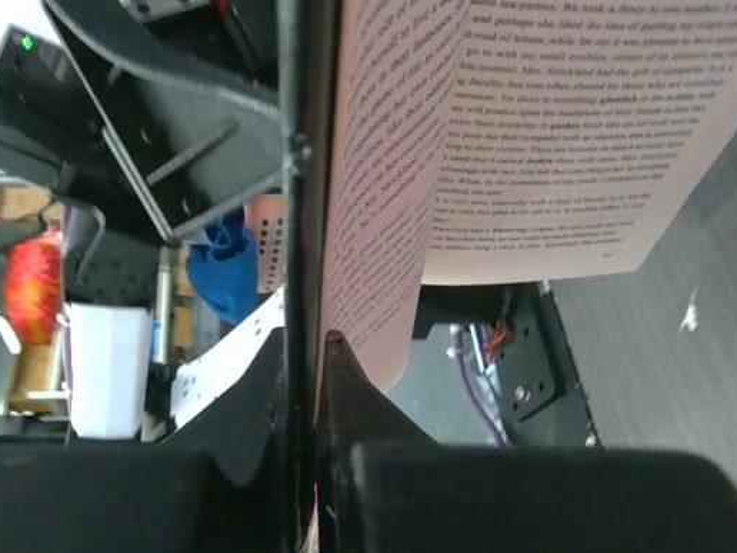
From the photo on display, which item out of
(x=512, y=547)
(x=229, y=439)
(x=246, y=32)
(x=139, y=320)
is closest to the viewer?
(x=512, y=547)

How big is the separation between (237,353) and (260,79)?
27.2 cm

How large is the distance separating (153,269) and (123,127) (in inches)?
6.22

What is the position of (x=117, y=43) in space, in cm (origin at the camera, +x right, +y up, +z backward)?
(-8.6, 8.0, -20.2)

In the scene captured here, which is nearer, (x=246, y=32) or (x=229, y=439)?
(x=229, y=439)

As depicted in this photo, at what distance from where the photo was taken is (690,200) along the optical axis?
324 mm

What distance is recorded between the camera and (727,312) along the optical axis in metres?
0.301

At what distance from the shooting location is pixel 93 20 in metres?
0.204

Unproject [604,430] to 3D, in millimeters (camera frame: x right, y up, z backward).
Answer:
(142, -93, -388)

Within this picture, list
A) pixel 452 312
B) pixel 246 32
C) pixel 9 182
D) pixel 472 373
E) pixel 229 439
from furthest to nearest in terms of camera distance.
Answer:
pixel 9 182
pixel 472 373
pixel 452 312
pixel 246 32
pixel 229 439

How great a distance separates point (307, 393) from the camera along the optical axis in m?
0.096

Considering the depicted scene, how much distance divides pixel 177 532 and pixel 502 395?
492mm

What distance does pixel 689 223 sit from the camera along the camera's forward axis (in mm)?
325

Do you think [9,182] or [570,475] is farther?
[9,182]

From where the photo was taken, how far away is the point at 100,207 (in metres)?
0.333

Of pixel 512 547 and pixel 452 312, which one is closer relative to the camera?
pixel 512 547

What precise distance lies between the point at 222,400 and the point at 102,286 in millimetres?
311

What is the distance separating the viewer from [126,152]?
0.718ft

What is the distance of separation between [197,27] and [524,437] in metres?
0.361

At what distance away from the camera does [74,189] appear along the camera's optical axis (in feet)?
1.074

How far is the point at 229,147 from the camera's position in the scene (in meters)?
0.212

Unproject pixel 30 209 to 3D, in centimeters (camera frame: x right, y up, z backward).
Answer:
(-40.7, 8.1, -70.8)

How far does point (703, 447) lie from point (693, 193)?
12.5cm
